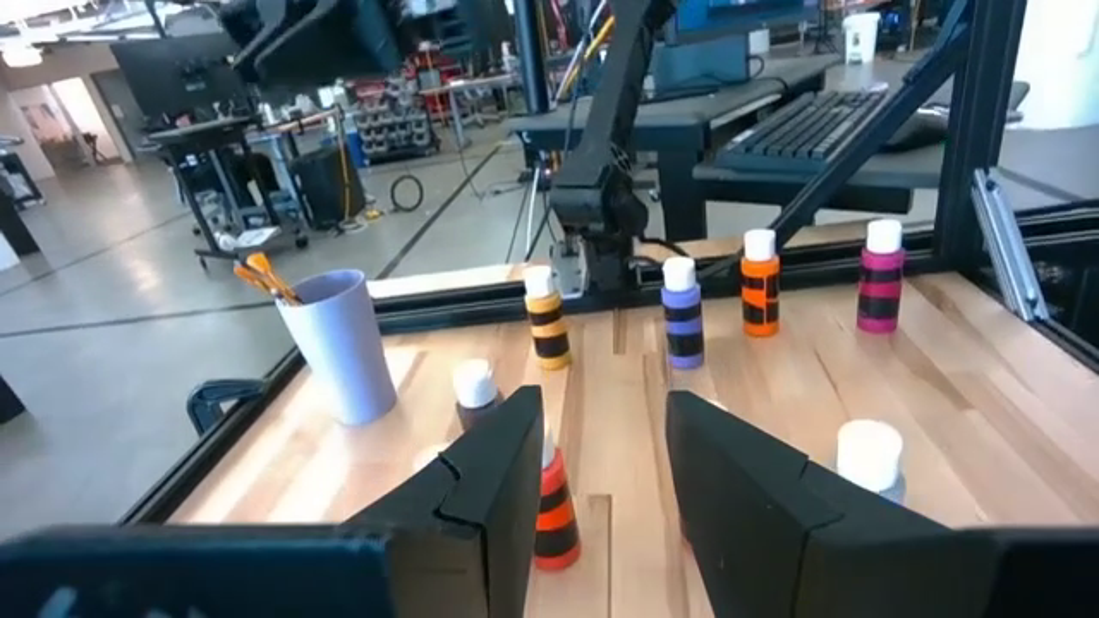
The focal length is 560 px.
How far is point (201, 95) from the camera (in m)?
3.432
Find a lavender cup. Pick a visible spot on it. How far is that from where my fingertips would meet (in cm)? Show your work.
Where the fingertips would meet: pixel (606, 411), depth ≈ 11.0 cm
Lavender cup: pixel (351, 344), depth ≈ 48.1 cm
Forward = object depth − fingertip depth = 48.1 − 11.0 = 37.1 cm
Right of the fingertips ≈ -18.6 cm
Down from the fingertips ≈ 0.7 cm
Straight-line distance = √(forward² + right² + down²) = √(37.1² + (-18.6)² + 0.7²) = 41.5 cm
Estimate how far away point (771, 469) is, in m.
0.072
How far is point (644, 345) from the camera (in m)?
0.556
